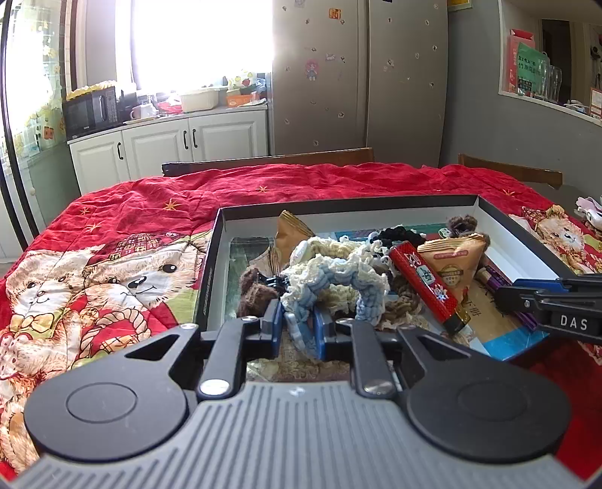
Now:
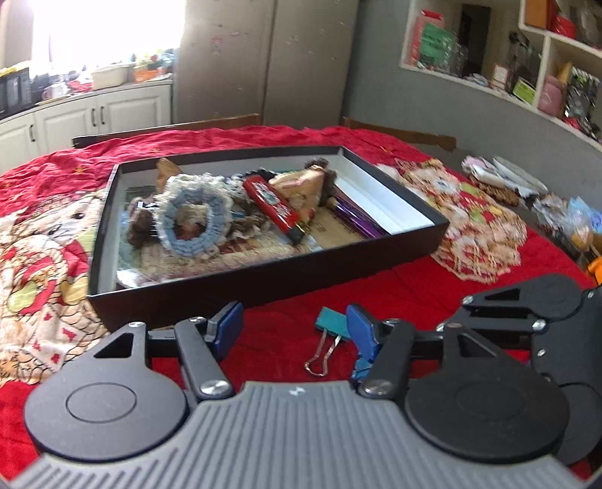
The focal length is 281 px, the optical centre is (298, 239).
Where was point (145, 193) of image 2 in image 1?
[254, 248]
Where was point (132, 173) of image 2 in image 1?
[238, 220]
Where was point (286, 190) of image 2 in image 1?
[438, 261]
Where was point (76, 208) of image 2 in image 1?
[166, 256]
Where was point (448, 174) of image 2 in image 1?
[571, 223]
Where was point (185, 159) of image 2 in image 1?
[305, 207]
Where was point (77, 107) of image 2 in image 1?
[168, 128]
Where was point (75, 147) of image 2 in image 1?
[166, 175]
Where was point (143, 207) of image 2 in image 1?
[263, 284]
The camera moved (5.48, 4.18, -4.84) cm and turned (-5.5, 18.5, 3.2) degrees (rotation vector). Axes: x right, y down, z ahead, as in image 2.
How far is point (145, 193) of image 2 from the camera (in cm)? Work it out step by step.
Match in image 1: (254, 248)
Lens distortion: too large to triangulate
Estimated depth ≈ 28.7 cm
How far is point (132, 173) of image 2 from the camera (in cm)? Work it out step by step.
Match in image 1: (238, 220)
Lens distortion: too large to triangulate
Estimated depth ≈ 28.8 cm
